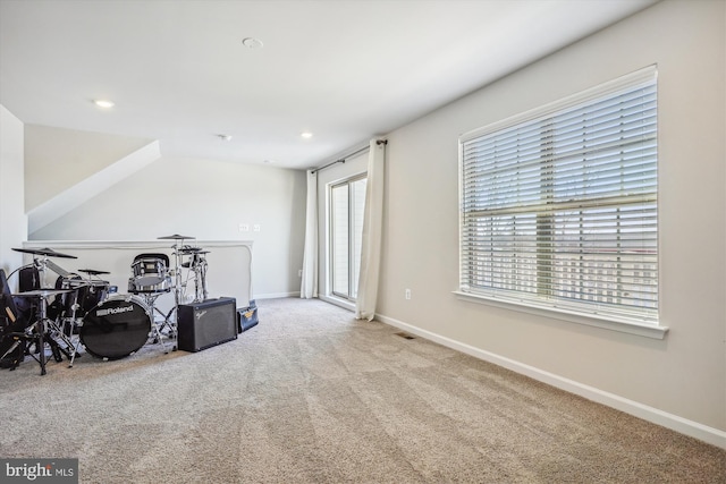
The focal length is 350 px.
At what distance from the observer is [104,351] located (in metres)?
2.97

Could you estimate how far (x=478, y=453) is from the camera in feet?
5.47

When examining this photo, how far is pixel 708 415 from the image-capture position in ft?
5.73

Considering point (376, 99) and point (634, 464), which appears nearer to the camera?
point (634, 464)

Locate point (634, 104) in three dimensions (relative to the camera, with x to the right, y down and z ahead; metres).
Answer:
(1.59, -0.81, 2.03)

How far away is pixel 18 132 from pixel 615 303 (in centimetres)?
571

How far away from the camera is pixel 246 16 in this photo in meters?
2.03

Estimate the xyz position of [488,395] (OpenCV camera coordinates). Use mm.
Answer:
(836, 1021, 2301)

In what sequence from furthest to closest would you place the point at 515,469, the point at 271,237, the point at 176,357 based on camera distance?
the point at 271,237 → the point at 176,357 → the point at 515,469

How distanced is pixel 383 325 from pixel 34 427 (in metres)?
3.10

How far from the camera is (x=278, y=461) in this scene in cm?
160

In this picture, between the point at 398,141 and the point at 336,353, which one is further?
the point at 398,141

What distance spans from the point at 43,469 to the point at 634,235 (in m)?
3.28

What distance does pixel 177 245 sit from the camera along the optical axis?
407 cm

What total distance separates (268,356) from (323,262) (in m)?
3.04

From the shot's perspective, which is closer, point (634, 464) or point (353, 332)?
point (634, 464)

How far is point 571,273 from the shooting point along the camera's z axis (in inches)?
92.9

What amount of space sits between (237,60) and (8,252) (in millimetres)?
3076

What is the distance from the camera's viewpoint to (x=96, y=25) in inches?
82.4

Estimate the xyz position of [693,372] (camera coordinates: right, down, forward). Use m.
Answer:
(1.72, 0.68, 1.79)

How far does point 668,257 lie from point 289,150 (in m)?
4.46

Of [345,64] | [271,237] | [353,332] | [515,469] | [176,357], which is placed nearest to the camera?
[515,469]

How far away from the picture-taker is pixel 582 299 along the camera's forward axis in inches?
90.7
